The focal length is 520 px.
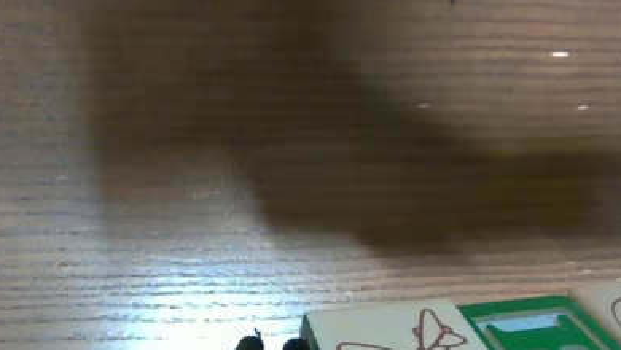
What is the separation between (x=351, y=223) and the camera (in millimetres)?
150

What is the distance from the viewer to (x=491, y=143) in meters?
0.16

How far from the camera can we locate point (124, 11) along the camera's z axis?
12.9 centimetres

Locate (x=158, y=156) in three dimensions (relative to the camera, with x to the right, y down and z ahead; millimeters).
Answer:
(-41, -5, 135)

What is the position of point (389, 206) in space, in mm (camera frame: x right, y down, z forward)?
(22, 9, 152)

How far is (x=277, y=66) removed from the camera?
0.457 ft

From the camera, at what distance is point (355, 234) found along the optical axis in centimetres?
15.1

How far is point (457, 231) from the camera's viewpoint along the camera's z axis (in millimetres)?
158

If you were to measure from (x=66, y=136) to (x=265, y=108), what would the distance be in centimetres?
5.2

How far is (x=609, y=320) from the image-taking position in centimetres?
11.7

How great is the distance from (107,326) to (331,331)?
0.235ft

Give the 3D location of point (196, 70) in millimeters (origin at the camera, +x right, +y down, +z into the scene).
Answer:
(-30, -27, 135)

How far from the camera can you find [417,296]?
0.16 metres

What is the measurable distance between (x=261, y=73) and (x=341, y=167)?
0.112ft

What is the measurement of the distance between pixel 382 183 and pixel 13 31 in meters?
0.10

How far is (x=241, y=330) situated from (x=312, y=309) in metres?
0.02

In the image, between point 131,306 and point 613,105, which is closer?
point 131,306

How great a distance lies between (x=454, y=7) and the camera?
148 mm

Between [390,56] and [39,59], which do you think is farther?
[390,56]
